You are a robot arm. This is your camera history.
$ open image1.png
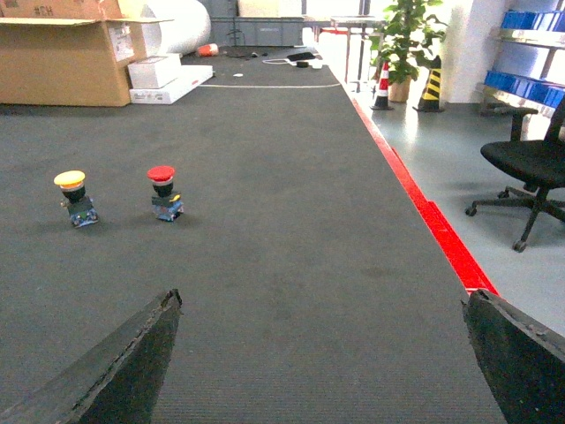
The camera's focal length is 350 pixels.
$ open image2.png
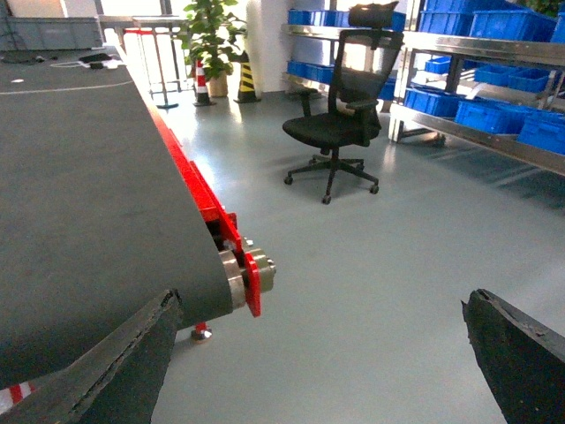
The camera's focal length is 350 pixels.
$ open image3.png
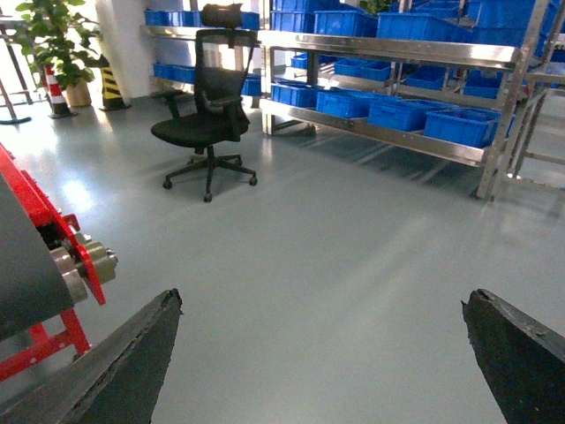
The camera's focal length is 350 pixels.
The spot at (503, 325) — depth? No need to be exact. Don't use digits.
eight centimetres

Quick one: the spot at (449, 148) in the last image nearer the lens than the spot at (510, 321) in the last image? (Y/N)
N

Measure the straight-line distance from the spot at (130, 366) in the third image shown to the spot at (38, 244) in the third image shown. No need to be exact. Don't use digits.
fifty-four centimetres

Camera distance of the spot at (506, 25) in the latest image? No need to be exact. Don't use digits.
two hundred sixteen centimetres

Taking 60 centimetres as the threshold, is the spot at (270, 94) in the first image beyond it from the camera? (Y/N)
Y

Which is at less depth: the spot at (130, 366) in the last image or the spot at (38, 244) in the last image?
the spot at (130, 366) in the last image

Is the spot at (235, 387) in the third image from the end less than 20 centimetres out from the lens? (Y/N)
N

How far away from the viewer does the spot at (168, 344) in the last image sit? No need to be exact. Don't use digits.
nine centimetres

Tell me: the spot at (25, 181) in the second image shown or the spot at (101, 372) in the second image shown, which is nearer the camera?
the spot at (101, 372) in the second image shown

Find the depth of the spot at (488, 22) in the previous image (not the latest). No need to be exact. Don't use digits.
two hundred eighteen centimetres

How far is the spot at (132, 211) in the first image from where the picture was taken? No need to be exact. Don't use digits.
fifty-seven centimetres

